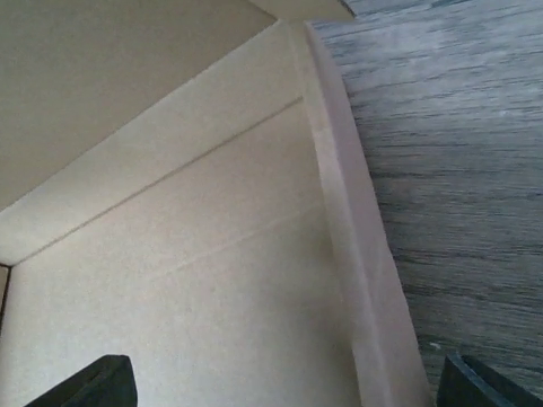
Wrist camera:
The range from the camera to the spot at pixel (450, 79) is 12.9 cm.
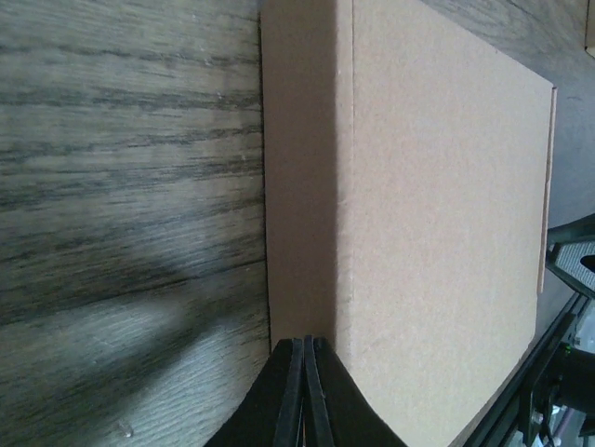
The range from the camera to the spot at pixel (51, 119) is 7.3 cm.
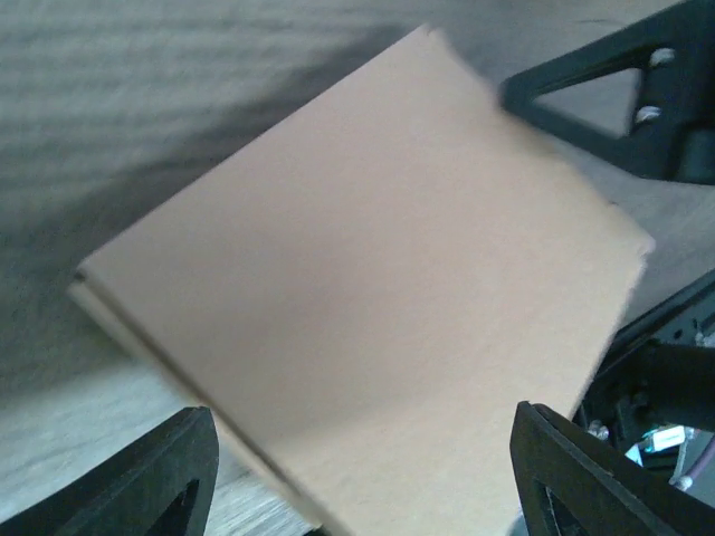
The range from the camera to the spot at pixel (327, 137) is 17.7 cm.
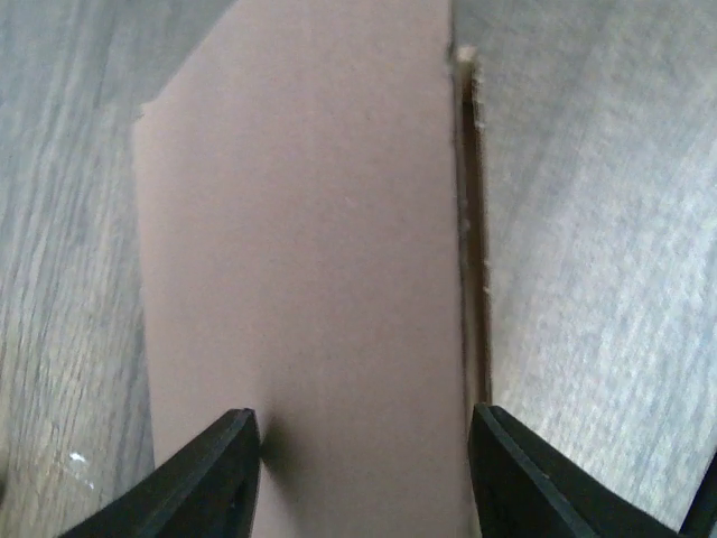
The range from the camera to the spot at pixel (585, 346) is 15.3 cm.
